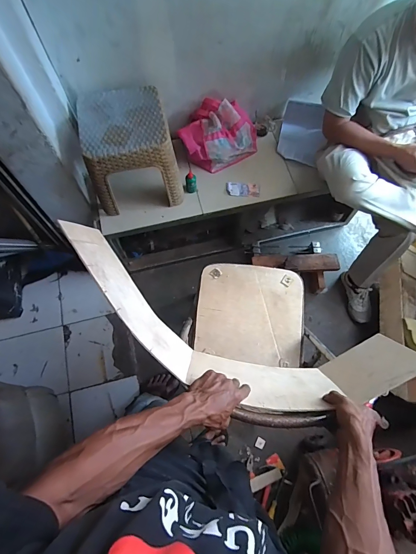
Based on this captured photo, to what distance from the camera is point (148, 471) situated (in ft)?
1.54

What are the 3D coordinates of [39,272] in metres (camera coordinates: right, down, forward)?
(-0.751, -0.018, 1.384)

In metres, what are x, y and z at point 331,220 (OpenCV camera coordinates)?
(0.627, -0.286, 1.576)

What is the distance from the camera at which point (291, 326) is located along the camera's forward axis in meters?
1.01

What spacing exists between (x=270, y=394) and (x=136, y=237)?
0.95 meters

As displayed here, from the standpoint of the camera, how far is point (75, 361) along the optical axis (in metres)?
1.31

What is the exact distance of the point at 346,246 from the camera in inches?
61.53

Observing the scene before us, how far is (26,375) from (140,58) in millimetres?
1269

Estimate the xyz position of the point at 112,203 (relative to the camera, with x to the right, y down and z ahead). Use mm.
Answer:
(-346, -266, 1123)

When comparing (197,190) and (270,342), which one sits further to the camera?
(197,190)

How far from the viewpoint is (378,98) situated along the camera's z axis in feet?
3.23

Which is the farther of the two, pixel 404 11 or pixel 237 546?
pixel 404 11

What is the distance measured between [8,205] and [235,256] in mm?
980

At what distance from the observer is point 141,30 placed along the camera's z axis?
38.15 inches

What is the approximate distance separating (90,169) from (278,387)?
838 mm

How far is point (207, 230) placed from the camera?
4.910 feet

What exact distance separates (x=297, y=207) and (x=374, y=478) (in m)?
1.31

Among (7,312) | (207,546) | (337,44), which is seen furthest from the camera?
(7,312)

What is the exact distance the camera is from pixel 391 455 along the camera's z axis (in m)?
0.89

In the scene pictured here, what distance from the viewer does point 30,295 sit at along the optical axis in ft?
4.52

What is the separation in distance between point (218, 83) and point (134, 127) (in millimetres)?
421

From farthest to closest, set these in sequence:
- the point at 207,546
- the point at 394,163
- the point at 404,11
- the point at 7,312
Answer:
the point at 7,312 → the point at 394,163 → the point at 404,11 → the point at 207,546

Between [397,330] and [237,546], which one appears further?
[397,330]
